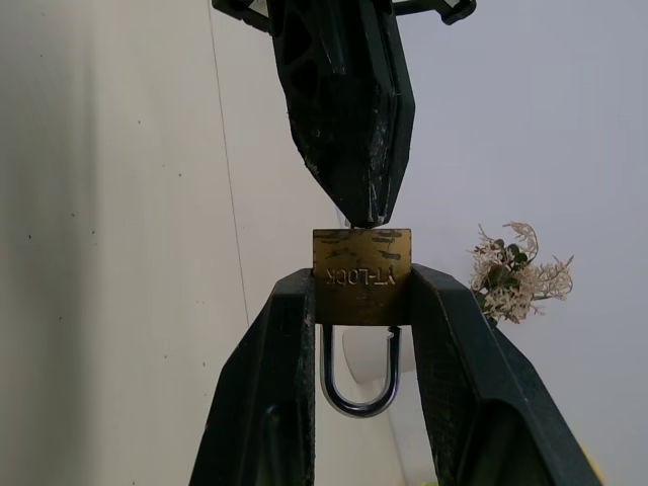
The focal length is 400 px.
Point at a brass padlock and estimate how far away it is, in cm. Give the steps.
Location: (360, 265)
Endpoints: (361, 229), (361, 324)
Apparent size = 324 - 229 = 95 px
Actual size ≈ 2.3 cm
Distance from the camera = focal length × actual size / apparent size = 400 × 2.3 / 95 = 9.7 cm
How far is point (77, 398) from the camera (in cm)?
16.0
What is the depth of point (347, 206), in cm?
9.8
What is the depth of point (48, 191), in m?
0.18
